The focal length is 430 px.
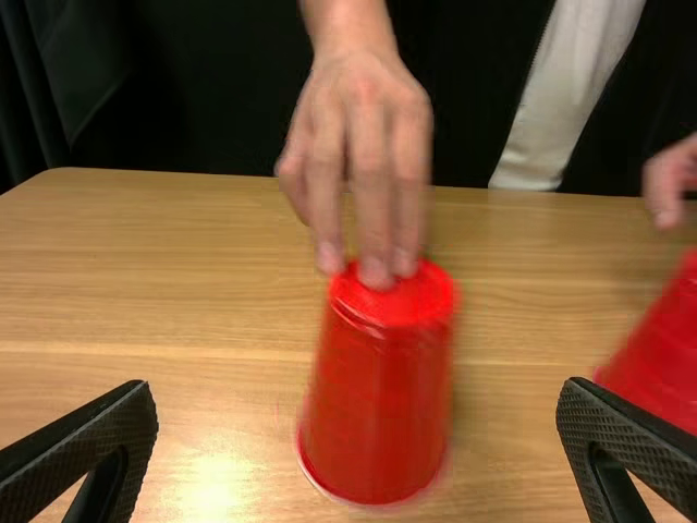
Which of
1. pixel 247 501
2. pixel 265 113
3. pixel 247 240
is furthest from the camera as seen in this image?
pixel 265 113

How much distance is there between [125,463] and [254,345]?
10.06 inches

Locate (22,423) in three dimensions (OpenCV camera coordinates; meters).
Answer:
(-0.198, 0.098, 0.253)

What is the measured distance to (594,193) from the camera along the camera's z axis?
66.5cm

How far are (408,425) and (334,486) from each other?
5.9 cm

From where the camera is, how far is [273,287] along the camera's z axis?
0.387m

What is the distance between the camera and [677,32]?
0.555 m

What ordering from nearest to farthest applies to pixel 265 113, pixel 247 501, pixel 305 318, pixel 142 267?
pixel 247 501, pixel 305 318, pixel 142 267, pixel 265 113

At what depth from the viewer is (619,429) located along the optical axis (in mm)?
66

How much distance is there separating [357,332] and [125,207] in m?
0.428

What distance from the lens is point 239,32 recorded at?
58.9 centimetres

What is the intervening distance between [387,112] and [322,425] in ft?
0.528

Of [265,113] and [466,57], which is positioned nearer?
[466,57]

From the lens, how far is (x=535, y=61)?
580 mm

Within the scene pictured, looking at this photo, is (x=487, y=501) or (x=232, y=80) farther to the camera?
(x=232, y=80)

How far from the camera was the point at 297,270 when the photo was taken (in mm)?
412

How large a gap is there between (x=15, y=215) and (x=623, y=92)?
2.594ft

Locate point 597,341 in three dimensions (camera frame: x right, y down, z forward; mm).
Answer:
(202, 68, 348)

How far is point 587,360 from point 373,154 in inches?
9.97

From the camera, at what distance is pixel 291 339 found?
331 millimetres

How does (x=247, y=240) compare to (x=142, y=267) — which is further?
(x=247, y=240)

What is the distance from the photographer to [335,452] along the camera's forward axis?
214 millimetres

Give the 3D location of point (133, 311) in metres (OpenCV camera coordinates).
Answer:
(-0.179, 0.042, 0.347)
